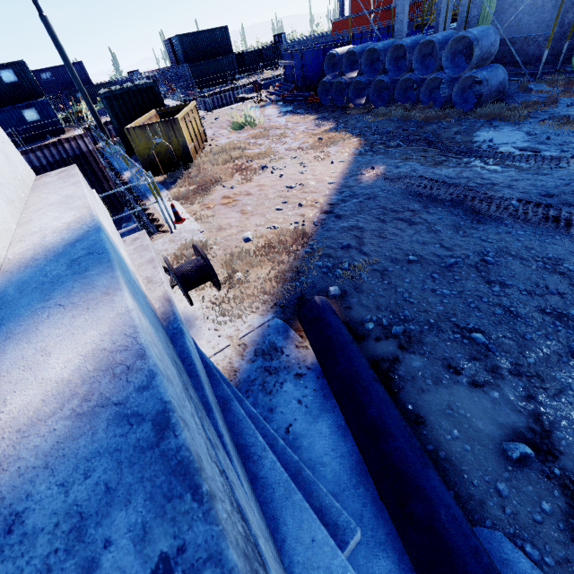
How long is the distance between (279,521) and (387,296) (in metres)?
3.25

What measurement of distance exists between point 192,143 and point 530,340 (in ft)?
37.8

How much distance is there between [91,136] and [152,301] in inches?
1293

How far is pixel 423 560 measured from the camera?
1.84 meters

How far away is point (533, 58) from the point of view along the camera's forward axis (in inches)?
456

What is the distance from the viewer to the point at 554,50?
36.1 ft

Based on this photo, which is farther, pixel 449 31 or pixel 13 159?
pixel 449 31

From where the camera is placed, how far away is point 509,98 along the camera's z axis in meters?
9.90

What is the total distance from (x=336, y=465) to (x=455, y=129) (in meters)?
10.7

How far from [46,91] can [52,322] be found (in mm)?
51746

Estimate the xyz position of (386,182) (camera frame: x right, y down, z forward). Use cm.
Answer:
(237, -250, 686)

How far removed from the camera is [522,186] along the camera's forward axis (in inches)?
226

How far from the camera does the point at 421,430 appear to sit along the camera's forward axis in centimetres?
272

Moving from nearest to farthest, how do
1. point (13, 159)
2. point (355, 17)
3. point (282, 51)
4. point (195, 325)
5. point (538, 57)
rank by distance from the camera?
1. point (13, 159)
2. point (195, 325)
3. point (538, 57)
4. point (282, 51)
5. point (355, 17)

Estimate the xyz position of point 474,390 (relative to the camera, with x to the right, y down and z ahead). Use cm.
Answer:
(191, 105, 291)

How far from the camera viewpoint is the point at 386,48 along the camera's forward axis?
1173 centimetres

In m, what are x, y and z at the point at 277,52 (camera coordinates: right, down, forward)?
(-1.22, -30.47, 37.28)

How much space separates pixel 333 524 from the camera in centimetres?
167

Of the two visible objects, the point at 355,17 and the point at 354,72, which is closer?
the point at 354,72

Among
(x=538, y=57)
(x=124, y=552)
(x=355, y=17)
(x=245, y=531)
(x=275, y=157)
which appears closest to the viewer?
(x=124, y=552)

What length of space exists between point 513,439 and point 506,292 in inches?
77.0

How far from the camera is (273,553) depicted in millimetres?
1116
